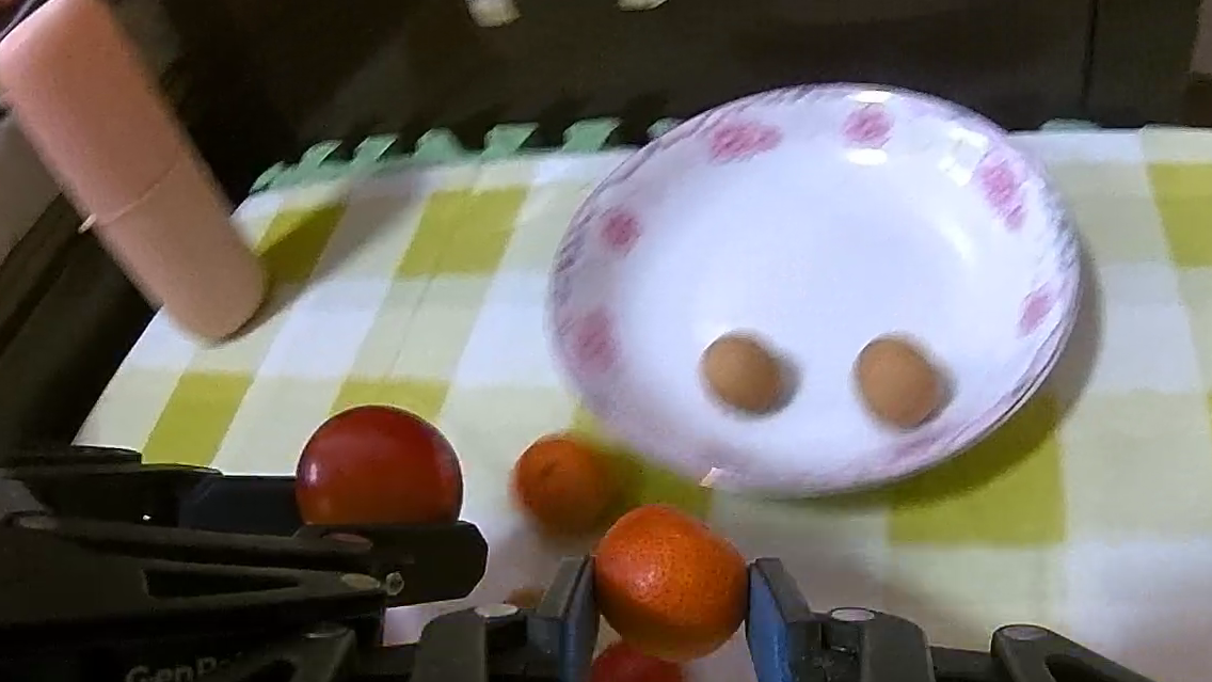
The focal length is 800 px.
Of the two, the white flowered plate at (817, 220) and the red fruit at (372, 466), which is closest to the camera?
the red fruit

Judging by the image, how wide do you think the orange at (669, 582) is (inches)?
about 1.2 inches

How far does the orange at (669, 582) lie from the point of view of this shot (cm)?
about 13.6 centimeters

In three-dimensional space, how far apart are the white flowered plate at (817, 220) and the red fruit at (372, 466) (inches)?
about 7.9 inches

